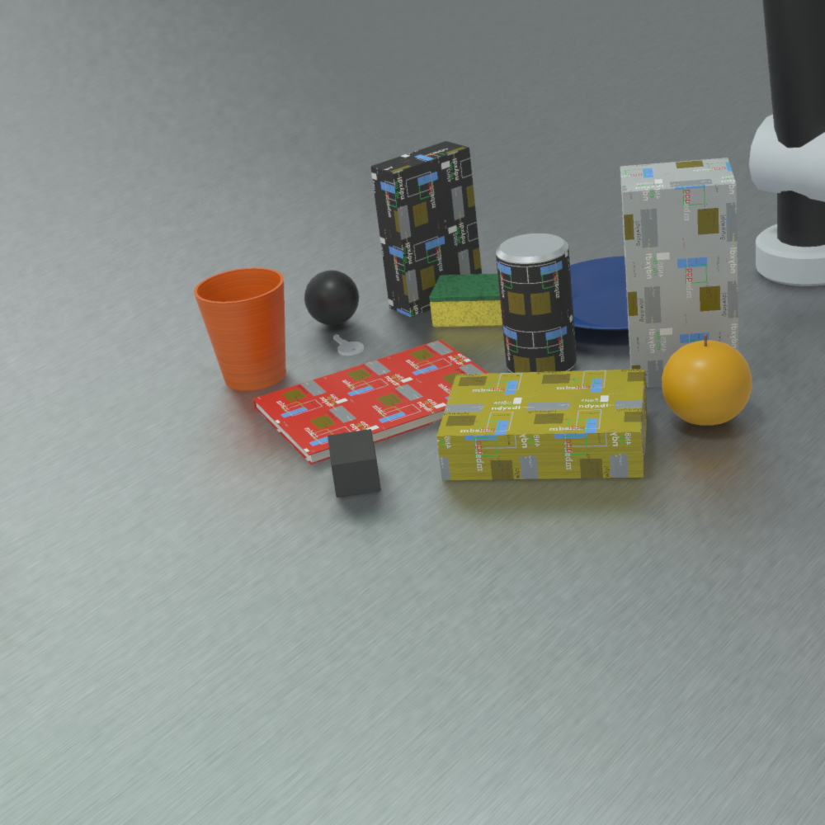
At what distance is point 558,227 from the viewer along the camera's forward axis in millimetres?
1698

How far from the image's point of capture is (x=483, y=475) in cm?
119.4

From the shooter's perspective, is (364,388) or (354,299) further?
(354,299)

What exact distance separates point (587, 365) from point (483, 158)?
0.67m

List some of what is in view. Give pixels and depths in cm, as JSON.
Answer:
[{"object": "can", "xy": [536, 304], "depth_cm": 131.0}]

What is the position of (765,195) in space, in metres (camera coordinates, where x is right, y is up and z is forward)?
(0.414, 0.255, 1.714)

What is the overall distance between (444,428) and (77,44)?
6.635ft

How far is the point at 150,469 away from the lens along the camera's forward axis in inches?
50.37

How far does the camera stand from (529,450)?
117.6 cm

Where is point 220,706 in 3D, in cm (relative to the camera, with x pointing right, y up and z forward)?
(-12.8, -19.6, 97.0)

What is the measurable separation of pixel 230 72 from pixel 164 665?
68.52 inches

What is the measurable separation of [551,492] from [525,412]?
0.245 feet

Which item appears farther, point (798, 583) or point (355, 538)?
point (355, 538)

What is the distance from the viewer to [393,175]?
1.44 m

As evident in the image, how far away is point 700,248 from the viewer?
48.91 inches

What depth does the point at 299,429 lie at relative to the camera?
1.29 m

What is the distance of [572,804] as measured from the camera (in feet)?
2.79

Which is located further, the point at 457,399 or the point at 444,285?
the point at 444,285
